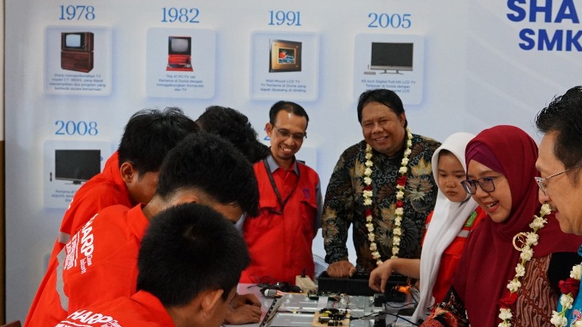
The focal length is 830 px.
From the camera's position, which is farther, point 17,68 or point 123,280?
point 17,68

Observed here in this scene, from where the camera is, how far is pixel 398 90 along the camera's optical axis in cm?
535

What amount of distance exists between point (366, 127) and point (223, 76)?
1870 millimetres

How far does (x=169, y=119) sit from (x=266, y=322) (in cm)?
69

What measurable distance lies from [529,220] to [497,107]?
3304 mm

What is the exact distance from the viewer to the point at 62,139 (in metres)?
5.55

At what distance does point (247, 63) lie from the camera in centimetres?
544

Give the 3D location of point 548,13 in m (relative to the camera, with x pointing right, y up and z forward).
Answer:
(1.66, 0.97, 5.31)

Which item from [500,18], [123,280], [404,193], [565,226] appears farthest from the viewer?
[500,18]

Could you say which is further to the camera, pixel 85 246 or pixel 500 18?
pixel 500 18

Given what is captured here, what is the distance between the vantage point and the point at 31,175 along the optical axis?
5593mm

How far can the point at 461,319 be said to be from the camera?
228cm

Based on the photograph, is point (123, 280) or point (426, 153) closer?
point (123, 280)

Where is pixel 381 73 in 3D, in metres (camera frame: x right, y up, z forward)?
(0.59, 0.58, 5.38)

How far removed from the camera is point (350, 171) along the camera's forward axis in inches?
157

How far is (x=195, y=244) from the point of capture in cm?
152

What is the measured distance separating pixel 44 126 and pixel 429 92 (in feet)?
8.34

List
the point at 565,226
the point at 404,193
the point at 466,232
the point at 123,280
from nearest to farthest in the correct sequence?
the point at 565,226, the point at 123,280, the point at 466,232, the point at 404,193

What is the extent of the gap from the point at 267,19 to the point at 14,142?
6.12 feet

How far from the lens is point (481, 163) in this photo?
7.14 ft

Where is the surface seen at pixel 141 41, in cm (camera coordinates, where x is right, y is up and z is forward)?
(-97, 79, 547)

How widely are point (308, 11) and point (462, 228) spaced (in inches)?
111

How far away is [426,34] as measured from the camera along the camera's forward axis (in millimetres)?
5369
